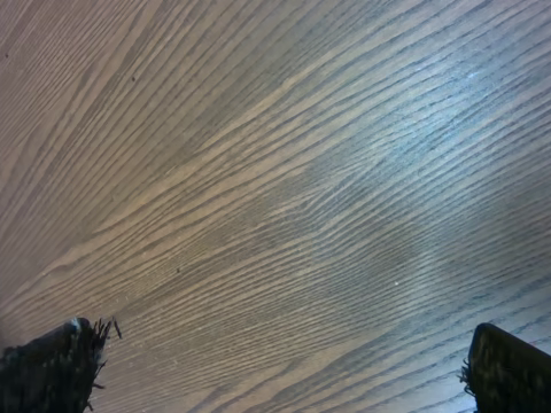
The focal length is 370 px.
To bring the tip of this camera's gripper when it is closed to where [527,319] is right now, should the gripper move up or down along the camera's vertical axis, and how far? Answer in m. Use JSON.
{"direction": "down", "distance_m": 0.024}

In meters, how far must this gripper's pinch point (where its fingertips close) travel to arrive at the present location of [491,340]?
0.05

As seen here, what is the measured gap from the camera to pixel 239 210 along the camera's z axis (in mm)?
263

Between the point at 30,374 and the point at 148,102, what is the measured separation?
0.25 meters

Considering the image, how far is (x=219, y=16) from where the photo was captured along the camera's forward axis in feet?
0.84

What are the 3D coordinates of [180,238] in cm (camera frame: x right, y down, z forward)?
(-7.3, 2.4, 29.1)

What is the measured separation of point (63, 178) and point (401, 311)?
31.5 centimetres

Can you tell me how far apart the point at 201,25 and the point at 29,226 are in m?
0.28

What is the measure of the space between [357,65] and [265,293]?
6.26 inches

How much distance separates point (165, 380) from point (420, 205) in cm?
25.2

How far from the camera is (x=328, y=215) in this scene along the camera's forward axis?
232 millimetres

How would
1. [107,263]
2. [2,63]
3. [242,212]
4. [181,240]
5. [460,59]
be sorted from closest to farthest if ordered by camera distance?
[460,59]
[242,212]
[181,240]
[107,263]
[2,63]

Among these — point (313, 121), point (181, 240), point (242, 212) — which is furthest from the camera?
point (181, 240)

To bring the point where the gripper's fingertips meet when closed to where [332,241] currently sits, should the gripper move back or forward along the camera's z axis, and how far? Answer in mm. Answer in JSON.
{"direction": "forward", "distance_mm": 138}

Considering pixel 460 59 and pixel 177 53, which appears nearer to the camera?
pixel 460 59

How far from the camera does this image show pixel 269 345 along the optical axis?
26.3cm

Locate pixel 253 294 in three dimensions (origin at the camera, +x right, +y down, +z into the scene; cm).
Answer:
(-1.6, 6.2, 26.5)

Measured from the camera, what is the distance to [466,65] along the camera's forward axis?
18.8 cm

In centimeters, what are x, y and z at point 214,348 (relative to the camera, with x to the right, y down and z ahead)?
(-4.7, 10.9, 28.7)

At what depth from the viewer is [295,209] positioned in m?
0.24

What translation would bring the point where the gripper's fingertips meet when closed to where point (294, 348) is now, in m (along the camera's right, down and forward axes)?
(0.009, 0.062, 0.159)

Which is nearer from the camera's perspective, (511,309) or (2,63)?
(511,309)

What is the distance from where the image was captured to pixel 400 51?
0.20m

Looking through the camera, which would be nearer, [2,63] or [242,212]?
[242,212]

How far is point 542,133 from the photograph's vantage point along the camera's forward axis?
176 mm

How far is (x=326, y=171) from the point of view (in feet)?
0.76

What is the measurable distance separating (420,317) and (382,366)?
0.135 ft
